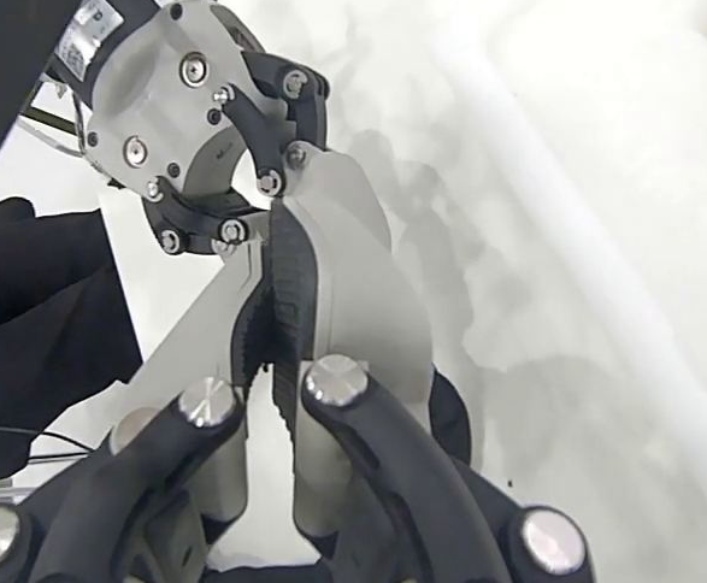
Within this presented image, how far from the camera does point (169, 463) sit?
0.255ft

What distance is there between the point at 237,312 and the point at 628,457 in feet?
0.548

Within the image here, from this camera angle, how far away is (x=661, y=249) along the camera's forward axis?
0.582ft

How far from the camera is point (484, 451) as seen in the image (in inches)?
9.62

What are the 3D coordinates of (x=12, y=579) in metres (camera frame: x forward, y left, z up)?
(0.064, 0.040, -0.034)

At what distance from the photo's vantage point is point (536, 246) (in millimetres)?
240

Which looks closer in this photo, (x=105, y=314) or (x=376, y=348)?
(x=376, y=348)

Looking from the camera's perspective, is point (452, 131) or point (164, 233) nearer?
point (164, 233)

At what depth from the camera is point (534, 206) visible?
0.200 meters

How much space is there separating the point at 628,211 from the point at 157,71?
16.5cm

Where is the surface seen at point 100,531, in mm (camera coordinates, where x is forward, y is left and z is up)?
(67, 30, -29)

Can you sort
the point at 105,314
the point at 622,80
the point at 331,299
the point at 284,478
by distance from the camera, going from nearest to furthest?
the point at 331,299
the point at 622,80
the point at 284,478
the point at 105,314

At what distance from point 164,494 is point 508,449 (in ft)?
0.612

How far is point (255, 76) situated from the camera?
0.188m

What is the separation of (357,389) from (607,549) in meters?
0.171

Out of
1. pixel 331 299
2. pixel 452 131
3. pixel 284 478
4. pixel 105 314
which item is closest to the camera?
pixel 331 299

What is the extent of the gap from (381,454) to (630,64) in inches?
6.67

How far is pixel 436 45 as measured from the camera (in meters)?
0.228

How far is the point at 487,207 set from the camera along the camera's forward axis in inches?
10.01

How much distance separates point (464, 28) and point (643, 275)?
11.7 cm

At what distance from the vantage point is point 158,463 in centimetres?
7.7

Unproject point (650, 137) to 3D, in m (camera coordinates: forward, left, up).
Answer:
(0.182, -0.093, 0.048)

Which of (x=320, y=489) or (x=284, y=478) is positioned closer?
(x=320, y=489)
